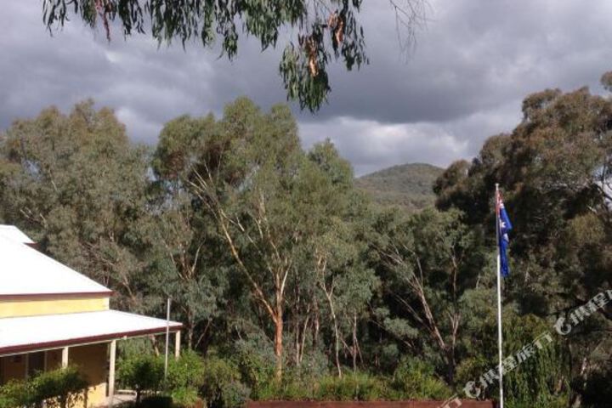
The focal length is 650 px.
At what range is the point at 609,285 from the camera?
20.6 m

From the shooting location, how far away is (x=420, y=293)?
28.6 metres

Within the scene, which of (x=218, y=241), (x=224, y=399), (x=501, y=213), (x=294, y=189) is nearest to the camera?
(x=501, y=213)

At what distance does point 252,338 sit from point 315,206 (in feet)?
21.2

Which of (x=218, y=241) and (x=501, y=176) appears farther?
(x=218, y=241)

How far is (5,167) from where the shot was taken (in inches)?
1319

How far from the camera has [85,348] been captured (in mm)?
20781

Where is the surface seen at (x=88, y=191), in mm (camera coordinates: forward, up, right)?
(28297, 533, -9395)

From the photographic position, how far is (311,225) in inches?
993

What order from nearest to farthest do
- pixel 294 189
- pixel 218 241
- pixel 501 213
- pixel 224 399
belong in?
pixel 501 213 < pixel 224 399 < pixel 294 189 < pixel 218 241

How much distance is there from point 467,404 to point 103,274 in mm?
18476

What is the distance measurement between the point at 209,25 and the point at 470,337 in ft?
74.4

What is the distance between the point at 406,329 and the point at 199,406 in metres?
12.2

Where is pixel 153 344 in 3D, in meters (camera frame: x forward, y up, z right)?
(28.34, -6.10, -6.61)

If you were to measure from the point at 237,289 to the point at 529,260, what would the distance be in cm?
1271

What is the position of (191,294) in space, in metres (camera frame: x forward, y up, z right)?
(27.52, -3.81, -4.81)

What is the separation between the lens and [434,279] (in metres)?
29.3

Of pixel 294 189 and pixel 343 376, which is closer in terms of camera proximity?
pixel 343 376

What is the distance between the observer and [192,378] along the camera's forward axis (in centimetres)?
1919

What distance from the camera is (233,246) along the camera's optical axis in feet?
92.2

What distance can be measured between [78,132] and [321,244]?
2007 cm

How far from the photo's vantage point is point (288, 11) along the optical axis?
6.69 meters

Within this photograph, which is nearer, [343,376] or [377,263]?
[343,376]
